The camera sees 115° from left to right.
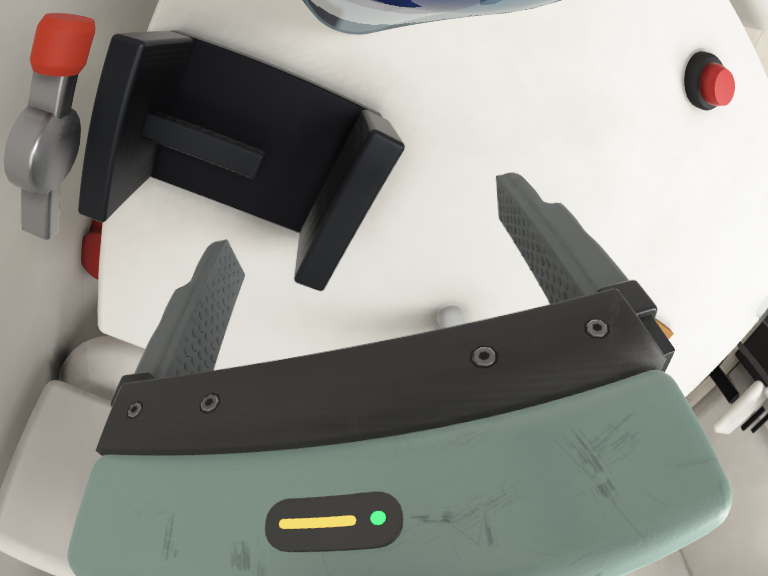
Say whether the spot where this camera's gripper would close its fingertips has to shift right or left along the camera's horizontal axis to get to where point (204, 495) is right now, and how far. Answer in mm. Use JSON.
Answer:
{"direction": "left", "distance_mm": 19}

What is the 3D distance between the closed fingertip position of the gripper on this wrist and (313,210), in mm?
100

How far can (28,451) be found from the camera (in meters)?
0.374

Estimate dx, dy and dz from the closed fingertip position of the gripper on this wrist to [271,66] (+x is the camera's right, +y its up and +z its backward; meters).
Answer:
(-0.058, 0.108, -0.045)

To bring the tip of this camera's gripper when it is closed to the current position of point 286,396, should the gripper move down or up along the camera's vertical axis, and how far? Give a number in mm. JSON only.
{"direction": "down", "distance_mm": 44}

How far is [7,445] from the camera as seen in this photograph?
404 millimetres

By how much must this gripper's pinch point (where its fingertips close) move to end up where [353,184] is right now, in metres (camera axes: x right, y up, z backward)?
(-0.006, 0.027, -0.036)

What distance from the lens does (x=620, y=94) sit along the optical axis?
0.773 ft

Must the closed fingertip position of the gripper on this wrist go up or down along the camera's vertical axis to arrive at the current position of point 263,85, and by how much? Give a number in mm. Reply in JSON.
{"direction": "up", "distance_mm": 97}

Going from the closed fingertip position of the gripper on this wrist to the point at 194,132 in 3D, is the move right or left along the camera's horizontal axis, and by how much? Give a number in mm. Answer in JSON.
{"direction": "left", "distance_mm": 93}

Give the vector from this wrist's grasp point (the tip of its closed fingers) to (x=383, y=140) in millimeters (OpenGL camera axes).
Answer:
(9, 46, -24)

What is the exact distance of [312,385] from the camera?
0.063m

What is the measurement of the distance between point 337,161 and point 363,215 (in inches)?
2.02

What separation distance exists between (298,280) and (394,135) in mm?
98

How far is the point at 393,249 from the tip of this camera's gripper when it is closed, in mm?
152

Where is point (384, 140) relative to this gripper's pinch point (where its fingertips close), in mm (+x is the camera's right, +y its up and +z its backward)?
(9, 46, -24)

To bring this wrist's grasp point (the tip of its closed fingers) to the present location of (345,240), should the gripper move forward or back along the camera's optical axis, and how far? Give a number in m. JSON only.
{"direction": "forward", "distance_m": 0.055}

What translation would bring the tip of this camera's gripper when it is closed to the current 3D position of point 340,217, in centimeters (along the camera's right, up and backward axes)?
(-1.4, 1.2, -4.6)

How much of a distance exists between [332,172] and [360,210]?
0.157 feet

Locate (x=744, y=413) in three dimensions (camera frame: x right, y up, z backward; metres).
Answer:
(2.291, -0.798, -1.557)
